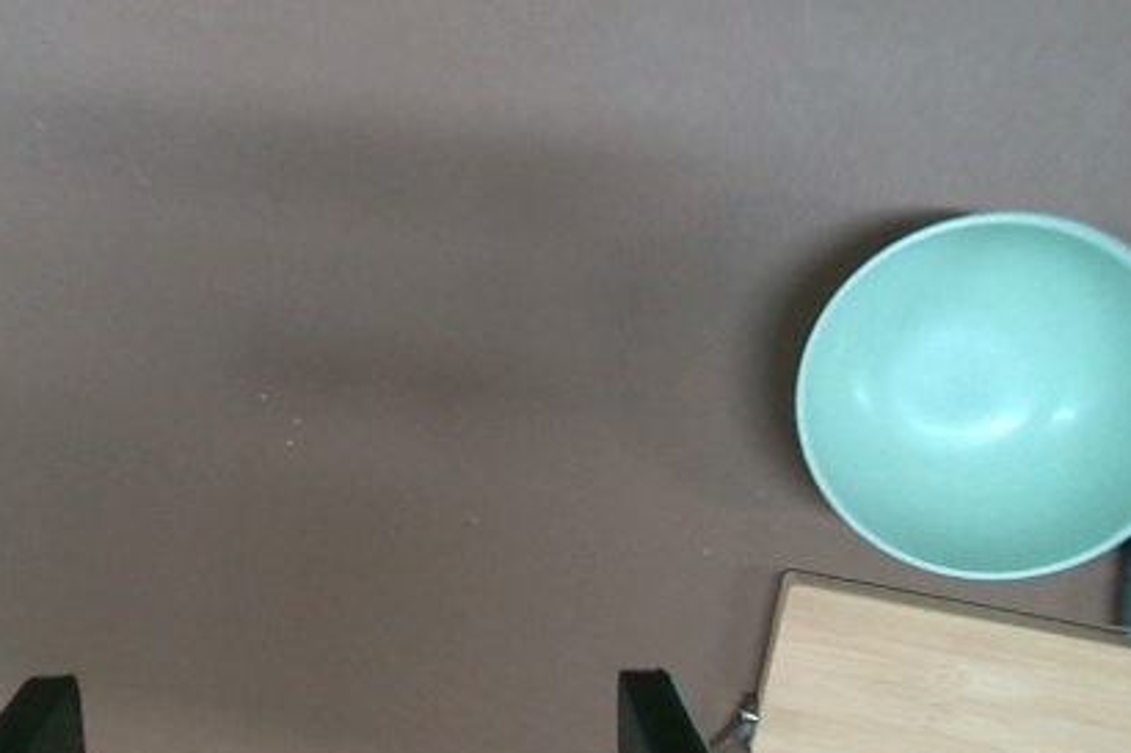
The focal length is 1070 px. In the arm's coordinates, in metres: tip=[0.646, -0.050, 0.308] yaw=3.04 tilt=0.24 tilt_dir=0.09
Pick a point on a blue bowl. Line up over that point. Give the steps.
Blue bowl: at (1002, 384)
Spot straight below the gripper: (560, 338)
Offset right in the image ≈ 0.172 m
Offset up in the image ≈ -0.011 m
Image right, in the arm's axes = (cos(yaw), sin(yaw)) = (cos(3.04), sin(3.04)) = (-0.995, 0.101)
Image up, in the arm's axes = (-sin(yaw), cos(yaw)) = (-0.101, -0.995)
Move = offset right × image right + offset up × image up = 0.172 × (-0.995, 0.101) + (-0.011) × (-0.101, -0.995) = (-0.170, 0.028) m
New position = tip + move = (0.646, -0.050) + (-0.170, 0.028) = (0.476, -0.022) m
Distance to move = √((-0.170)² + 0.028²) = 0.172 m
Lined up before moving (within 0.02 m)? 0.172 ≥ 0.02, so no
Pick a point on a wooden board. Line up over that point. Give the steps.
Wooden board: at (942, 721)
Spot straight below the gripper: (560, 338)
Offset right in the image ≈ 0.161 m
Offset up in the image ≈ -0.156 m
Image right, in the arm's axes = (cos(yaw), sin(yaw)) = (cos(3.04), sin(3.04)) = (-0.995, 0.101)
Image up, in the arm's axes = (-sin(yaw), cos(yaw)) = (-0.101, -0.995)
Move = offset right × image right + offset up × image up = 0.161 × (-0.995, 0.101) + (-0.156) × (-0.101, -0.995) = (-0.144, 0.171) m
New position = tip + move = (0.646, -0.050) + (-0.144, 0.171) = (0.502, 0.121) m
Distance to move = √((-0.144)² + 0.171²) = 0.224 m
Lined up before moving (within 0.02 m)? 0.224 ≥ 0.02, so no
